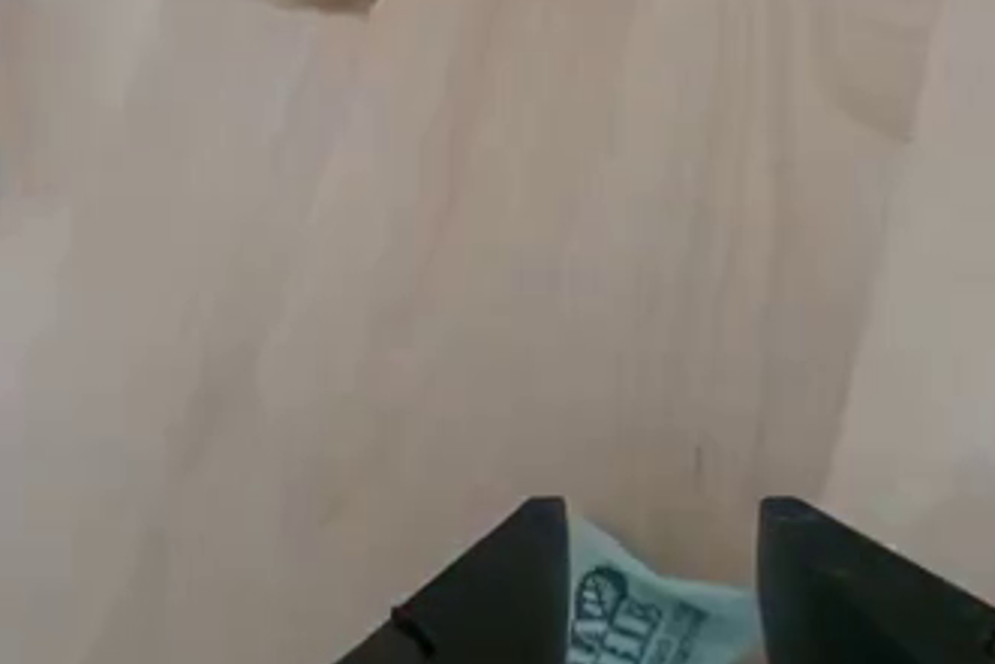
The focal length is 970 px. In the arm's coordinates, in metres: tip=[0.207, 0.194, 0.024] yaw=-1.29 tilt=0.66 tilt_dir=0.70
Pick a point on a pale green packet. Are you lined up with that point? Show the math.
Pale green packet: pixel (662, 632)
Spot straight below the gripper: (705, 549)
Offset right in the picture ≈ -0.006 m
Offset up in the picture ≈ -0.012 m
Picture right, in the arm's axes = (cos(yaw), sin(yaw)) = (cos(-1.29), sin(-1.29)) = (0.277, -0.961)
Picture up, in the arm's axes = (-sin(yaw), cos(yaw)) = (0.961, 0.277)
Move = offset right × picture right + offset up × picture up = -0.006 × (0.277, -0.961) + (-0.012) × (0.961, 0.277) = (-0.013, 0.002) m
New position = tip + move = (0.207, 0.194) + (-0.013, 0.002) = (0.194, 0.196) m
Length of the move = √((-0.013)² + 0.002²) = 0.013 m
Lined up (within 0.02 m)? 0.013 < 0.02, so yes
